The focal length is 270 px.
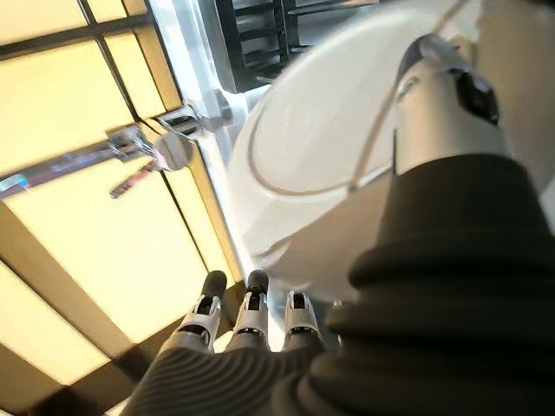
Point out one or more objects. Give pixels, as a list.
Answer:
- white plate (321, 147)

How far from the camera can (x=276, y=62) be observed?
0.897 feet

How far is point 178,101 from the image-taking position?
0.371 meters

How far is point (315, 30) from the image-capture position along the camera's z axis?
0.259m

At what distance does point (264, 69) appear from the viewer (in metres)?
0.270
